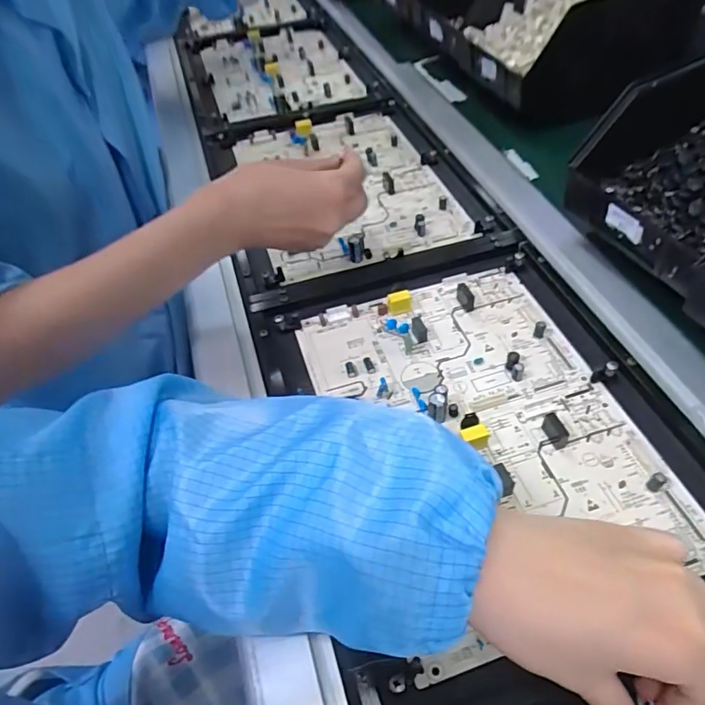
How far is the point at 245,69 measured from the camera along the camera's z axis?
0.794 metres

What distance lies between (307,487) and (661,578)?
0.491ft

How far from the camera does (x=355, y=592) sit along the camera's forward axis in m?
0.189

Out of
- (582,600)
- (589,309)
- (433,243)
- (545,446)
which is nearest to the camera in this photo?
(582,600)

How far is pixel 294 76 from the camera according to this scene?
777 millimetres

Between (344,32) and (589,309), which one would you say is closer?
(589,309)

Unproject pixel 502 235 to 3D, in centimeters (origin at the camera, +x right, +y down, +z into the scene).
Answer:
(14.3, -10.7, 48.4)

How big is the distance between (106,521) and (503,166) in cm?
51.6

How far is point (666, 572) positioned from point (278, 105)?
2.231 ft

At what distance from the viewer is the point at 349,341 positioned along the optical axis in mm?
417

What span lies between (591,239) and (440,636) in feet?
1.279

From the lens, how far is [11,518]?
0.228m

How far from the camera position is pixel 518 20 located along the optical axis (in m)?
0.623

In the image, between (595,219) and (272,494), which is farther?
(595,219)

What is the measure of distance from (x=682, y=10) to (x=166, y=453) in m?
0.643

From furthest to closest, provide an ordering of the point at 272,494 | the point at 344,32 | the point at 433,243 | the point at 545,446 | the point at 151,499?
the point at 344,32, the point at 433,243, the point at 545,446, the point at 151,499, the point at 272,494

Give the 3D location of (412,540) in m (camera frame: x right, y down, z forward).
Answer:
(0.023, 0.071, 0.182)

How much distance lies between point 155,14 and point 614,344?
0.791m

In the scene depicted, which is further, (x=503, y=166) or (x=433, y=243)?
(x=503, y=166)

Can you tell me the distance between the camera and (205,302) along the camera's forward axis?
445 millimetres

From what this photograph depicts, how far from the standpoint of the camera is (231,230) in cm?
39.5

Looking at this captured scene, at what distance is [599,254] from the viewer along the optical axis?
1.456ft

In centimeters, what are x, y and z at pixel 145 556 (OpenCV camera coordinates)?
(-11.4, 11.4, 27.7)
